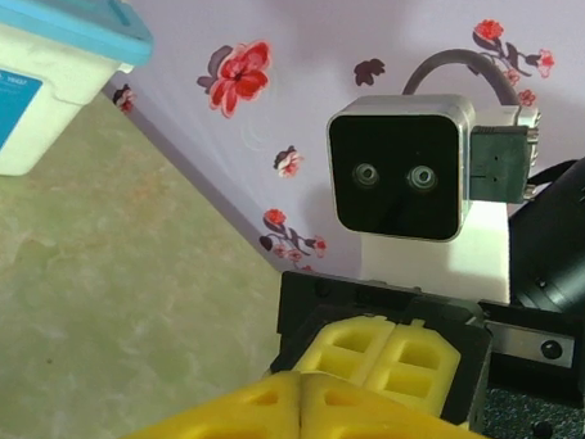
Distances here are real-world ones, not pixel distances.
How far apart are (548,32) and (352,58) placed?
0.773ft

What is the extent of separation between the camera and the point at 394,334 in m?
0.142

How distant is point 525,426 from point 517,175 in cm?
7.5

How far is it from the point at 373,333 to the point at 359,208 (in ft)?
0.144

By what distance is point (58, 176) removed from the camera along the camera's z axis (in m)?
0.513

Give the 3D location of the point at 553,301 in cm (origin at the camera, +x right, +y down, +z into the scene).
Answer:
(10.9, 3.4, 21.0)

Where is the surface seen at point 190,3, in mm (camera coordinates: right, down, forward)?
(-143, -304, 701)

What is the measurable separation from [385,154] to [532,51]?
0.546 m

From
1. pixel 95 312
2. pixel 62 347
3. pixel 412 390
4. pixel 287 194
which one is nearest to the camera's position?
pixel 412 390

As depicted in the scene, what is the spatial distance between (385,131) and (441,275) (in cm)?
5.7

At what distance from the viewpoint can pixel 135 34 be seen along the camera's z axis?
402 millimetres

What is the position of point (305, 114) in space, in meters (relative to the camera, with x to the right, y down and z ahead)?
(0.018, -0.145, 0.697)

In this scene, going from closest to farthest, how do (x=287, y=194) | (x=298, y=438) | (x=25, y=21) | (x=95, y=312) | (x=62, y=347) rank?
1. (x=298, y=438)
2. (x=25, y=21)
3. (x=62, y=347)
4. (x=95, y=312)
5. (x=287, y=194)

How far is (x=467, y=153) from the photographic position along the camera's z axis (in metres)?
0.146

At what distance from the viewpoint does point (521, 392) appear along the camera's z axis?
15.4 cm

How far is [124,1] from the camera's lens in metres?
0.444

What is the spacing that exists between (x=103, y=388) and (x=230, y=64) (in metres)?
0.479

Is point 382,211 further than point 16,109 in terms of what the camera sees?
No

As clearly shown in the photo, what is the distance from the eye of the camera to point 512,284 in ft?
0.707

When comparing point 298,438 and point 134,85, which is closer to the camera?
point 298,438

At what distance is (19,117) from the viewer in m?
0.407

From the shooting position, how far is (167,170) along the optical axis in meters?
0.673

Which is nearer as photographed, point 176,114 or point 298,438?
point 298,438
